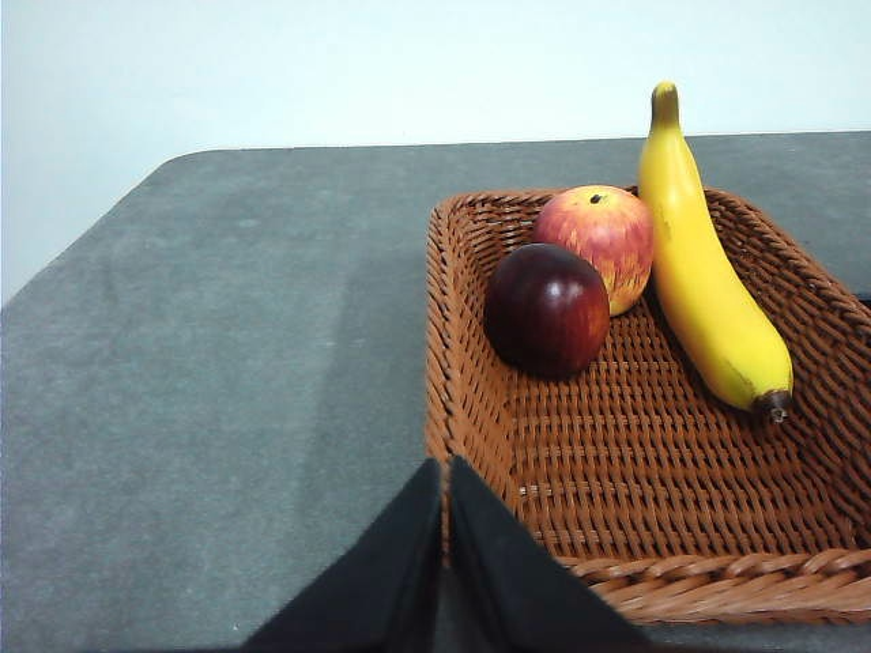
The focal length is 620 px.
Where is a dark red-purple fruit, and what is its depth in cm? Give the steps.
Pixel: (546, 302)
Endpoints: (488, 282), (604, 340)
Size in the image = sqrt((604 - 488)**2 + (340 - 282)**2) = 130 px
True size ~ 6.4 cm
Distance from the camera = focal length * true size / size in the image = 620 * 6.4 / 130 = 30.5 cm
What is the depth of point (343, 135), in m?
0.692
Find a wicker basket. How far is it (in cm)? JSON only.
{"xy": [697, 510], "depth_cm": 25.1}
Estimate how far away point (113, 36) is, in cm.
63.5
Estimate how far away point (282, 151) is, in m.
0.705
